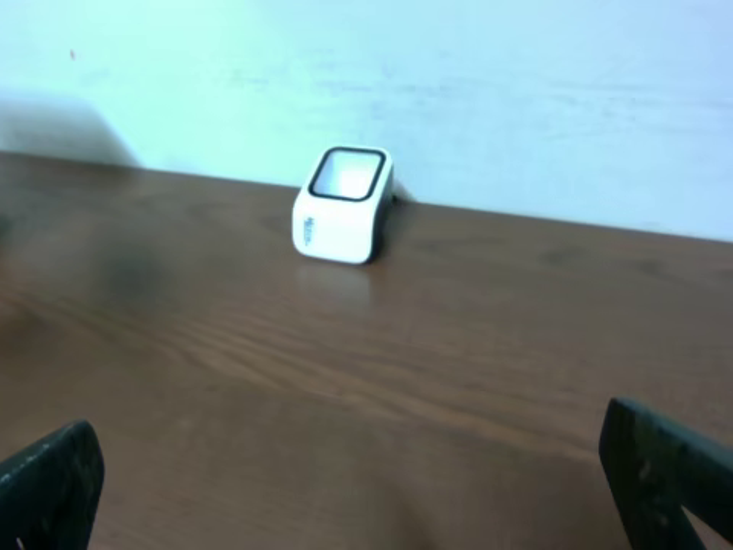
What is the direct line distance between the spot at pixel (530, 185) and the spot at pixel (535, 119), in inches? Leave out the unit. 3.1
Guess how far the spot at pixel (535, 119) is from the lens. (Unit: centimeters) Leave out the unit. 55.2
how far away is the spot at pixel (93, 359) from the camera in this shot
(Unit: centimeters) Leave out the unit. 40.8
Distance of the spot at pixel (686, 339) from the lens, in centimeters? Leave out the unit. 43.2
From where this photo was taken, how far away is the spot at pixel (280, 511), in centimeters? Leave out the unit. 30.2
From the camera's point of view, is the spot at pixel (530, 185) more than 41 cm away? yep
